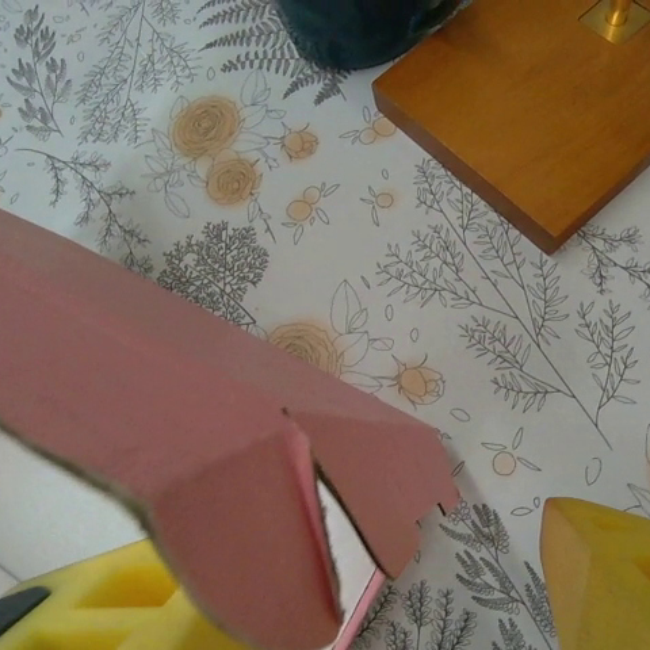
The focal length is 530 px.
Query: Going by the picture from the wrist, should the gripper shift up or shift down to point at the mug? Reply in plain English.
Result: Needs to go up.
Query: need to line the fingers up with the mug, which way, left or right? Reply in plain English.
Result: The answer is left.
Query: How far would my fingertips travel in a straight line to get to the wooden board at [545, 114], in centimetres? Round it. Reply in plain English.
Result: I estimate 20 cm.
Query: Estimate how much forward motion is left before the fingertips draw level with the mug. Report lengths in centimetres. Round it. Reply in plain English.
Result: 22 cm or so.
